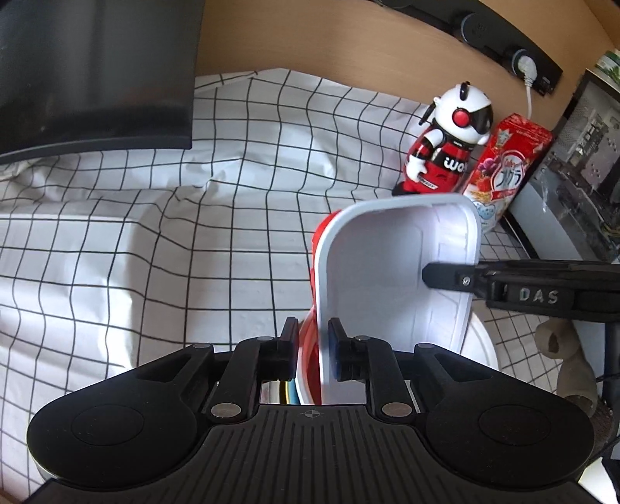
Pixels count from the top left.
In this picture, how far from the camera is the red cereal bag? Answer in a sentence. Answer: Its depth is about 38.6 centimetres.
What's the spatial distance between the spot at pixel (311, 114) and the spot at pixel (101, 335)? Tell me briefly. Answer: roughly 41.2 centimetres
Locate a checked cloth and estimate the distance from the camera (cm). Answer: (155, 233), 29.6 centimetres
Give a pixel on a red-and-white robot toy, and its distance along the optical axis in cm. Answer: (445, 140), 37.0 centimetres
